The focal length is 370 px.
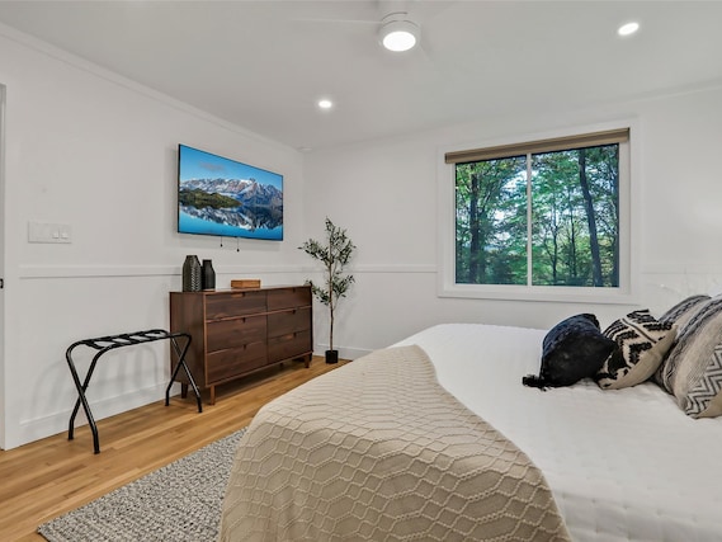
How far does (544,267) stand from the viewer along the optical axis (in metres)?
3.33

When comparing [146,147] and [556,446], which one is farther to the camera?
[146,147]

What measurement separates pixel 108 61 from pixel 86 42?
21 centimetres

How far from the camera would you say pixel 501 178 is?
3.54m

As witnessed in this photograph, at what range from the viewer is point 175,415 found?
2658 millimetres

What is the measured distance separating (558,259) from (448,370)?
2.35 m

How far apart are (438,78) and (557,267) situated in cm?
193

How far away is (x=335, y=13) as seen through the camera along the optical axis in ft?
6.45

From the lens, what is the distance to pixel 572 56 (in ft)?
7.70

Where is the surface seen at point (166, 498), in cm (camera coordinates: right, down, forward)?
(-85, 100, 167)

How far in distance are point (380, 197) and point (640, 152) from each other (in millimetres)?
2305

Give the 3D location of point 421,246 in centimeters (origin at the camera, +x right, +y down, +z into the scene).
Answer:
(63, -25, 376)

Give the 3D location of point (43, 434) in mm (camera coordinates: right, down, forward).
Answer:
(-1930, 999, 2328)

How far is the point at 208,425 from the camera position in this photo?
2.47 m

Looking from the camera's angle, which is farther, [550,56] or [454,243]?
[454,243]

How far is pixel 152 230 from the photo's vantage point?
2.97m

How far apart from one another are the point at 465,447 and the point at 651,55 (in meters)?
2.83

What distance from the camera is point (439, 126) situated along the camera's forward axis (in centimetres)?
362

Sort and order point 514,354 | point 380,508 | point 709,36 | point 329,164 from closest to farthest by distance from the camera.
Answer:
1. point 380,508
2. point 514,354
3. point 709,36
4. point 329,164

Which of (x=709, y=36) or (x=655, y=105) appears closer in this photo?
(x=709, y=36)

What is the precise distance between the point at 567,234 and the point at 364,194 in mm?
2050

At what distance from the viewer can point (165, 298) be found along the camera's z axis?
3.02m

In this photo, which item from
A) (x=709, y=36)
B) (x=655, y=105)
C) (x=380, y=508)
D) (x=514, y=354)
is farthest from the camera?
(x=655, y=105)
